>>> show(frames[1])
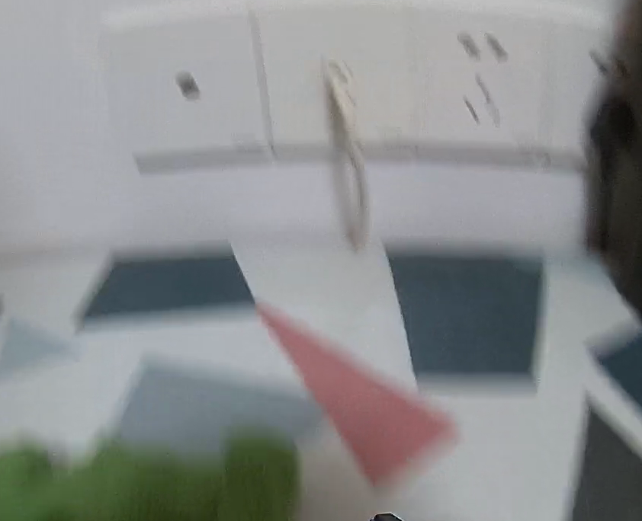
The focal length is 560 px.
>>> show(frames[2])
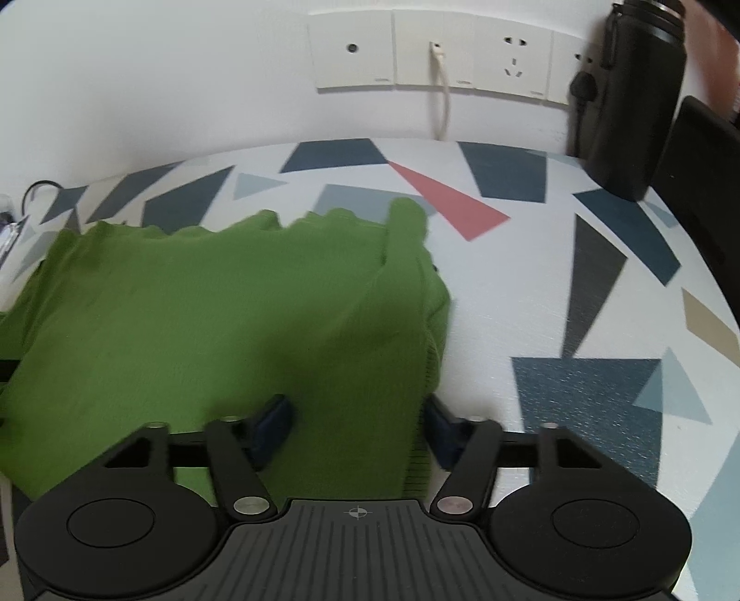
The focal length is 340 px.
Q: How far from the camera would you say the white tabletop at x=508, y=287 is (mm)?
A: 206
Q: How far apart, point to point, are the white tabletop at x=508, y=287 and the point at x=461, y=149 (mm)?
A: 203
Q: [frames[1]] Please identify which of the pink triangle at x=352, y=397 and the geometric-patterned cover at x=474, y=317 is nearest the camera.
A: pink triangle
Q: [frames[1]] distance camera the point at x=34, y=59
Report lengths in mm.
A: 298
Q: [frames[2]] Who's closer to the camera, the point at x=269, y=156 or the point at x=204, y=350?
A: point at x=204, y=350
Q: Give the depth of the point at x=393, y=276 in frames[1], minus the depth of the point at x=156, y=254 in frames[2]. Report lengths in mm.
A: 158
